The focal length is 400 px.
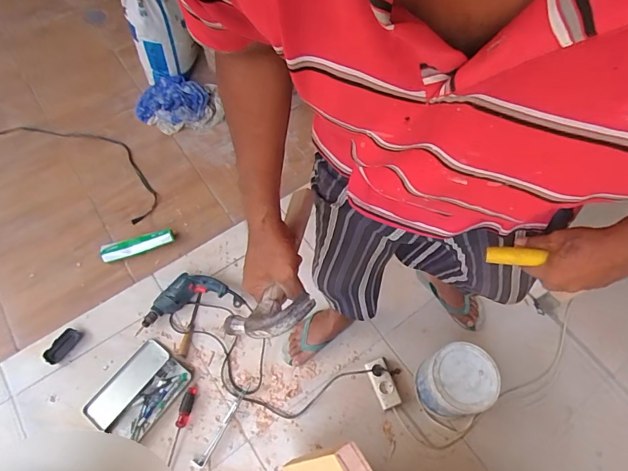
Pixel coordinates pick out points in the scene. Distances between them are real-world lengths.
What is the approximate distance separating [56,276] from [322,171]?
1188 millimetres

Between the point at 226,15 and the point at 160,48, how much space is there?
153.9 centimetres

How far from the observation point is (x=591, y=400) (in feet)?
3.967

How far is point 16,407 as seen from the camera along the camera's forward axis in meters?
1.181

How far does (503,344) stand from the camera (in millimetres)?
1271

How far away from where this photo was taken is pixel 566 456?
1.153 metres

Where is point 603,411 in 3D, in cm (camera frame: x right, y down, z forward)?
(86.4, 52.3, 119.7)

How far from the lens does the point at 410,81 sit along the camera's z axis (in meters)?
0.265

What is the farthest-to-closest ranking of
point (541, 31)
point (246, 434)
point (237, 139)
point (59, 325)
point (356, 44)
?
point (59, 325), point (246, 434), point (237, 139), point (356, 44), point (541, 31)

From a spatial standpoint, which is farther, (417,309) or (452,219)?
(417,309)

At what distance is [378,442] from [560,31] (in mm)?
1151

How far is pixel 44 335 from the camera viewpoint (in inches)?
50.37

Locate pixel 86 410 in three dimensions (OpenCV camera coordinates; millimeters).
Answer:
(-651, 501, 1150)

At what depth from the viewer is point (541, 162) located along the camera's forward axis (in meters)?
0.296

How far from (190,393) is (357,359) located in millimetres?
511

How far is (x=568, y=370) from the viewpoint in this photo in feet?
4.069

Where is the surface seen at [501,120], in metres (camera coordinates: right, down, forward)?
(0.127, -0.078, 0.273)

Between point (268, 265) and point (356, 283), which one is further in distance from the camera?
point (356, 283)

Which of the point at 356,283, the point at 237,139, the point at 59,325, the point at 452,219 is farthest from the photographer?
the point at 59,325

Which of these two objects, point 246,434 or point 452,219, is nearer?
point 452,219

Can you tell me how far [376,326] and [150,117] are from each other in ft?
4.144

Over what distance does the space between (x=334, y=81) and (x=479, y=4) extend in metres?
0.122

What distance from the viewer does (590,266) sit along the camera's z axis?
19.89 inches
